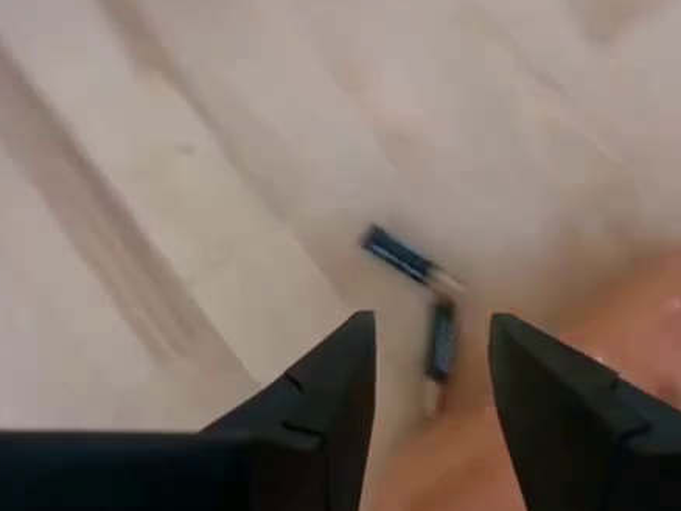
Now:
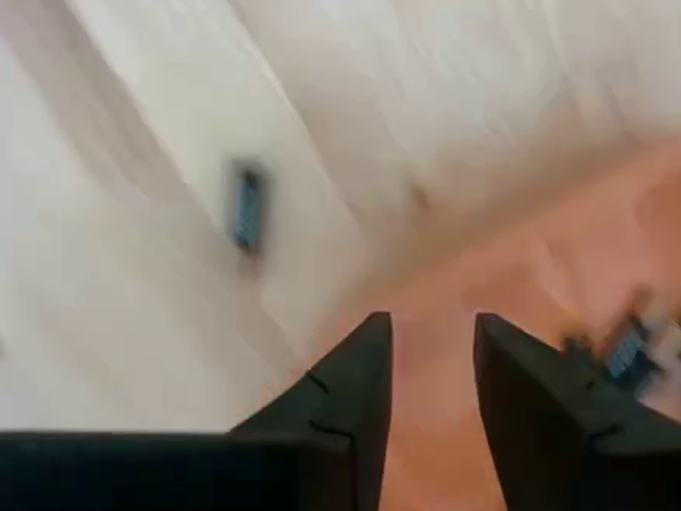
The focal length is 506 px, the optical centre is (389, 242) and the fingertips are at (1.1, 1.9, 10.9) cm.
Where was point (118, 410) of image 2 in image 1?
out of view
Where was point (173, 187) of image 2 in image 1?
[218, 353]
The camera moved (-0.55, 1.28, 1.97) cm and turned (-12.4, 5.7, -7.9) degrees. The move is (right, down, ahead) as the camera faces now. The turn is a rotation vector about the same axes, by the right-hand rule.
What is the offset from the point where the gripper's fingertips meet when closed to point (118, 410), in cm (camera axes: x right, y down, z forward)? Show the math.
Match in image 1: out of view, so can't triangulate
Depth by eye: about 19.4 cm
Right of the camera = (x - centre x) * depth / focal length = (118 - 389) * 19.4 / 506 = -10.4 cm
Down from the camera = (y - centre y) * depth / focal length = (410 - 242) * 19.4 / 506 = 6.4 cm
From the fingertips = (right, down, depth) - fingertips = (-10.4, 6.4, 19.4) - (1.1, 1.9, 10.9) = (-11.5, 4.5, 8.5) cm
Is that point where the fingertips would close? no
